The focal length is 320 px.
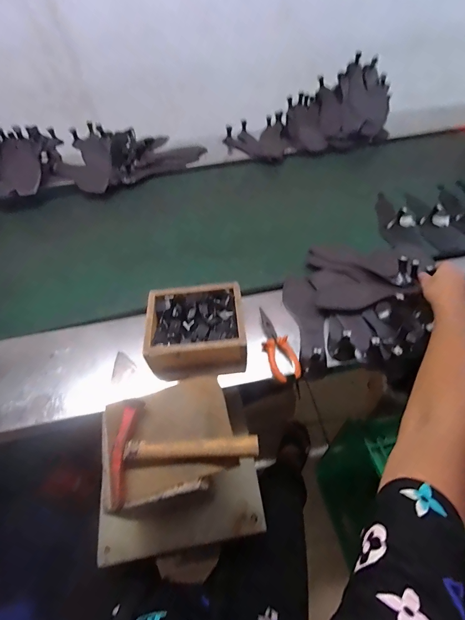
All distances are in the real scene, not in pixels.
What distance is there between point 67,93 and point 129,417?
1.87m

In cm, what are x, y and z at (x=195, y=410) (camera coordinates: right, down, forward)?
(-6.1, 16.4, 51.7)

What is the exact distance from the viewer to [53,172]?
101.4 centimetres

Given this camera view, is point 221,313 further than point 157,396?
Yes

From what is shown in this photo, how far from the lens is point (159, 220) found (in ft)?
3.41

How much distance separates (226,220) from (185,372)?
2.263 ft

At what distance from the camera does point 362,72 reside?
3.405ft

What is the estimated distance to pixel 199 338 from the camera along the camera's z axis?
0.57m

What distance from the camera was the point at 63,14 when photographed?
4.703 feet

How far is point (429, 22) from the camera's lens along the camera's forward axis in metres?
1.75

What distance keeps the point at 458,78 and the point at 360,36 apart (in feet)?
2.31

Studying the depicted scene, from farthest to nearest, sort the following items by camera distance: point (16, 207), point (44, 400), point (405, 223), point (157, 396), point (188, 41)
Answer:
point (188, 41), point (16, 207), point (405, 223), point (44, 400), point (157, 396)

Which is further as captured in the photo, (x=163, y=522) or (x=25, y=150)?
(x=25, y=150)

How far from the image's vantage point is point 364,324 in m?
0.60

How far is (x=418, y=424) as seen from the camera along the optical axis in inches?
13.07

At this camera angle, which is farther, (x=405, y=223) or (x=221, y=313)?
(x=405, y=223)

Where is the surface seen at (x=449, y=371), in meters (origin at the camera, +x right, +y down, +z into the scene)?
(0.243, 0.069, 0.357)

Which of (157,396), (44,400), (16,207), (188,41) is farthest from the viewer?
(188,41)

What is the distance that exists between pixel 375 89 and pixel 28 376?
1261 mm

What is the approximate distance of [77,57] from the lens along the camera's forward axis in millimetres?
1548

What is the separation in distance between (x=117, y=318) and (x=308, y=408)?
35.80 inches

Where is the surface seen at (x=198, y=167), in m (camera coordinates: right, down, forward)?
(-0.112, -0.468, 1.043)

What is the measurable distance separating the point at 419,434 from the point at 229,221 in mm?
931
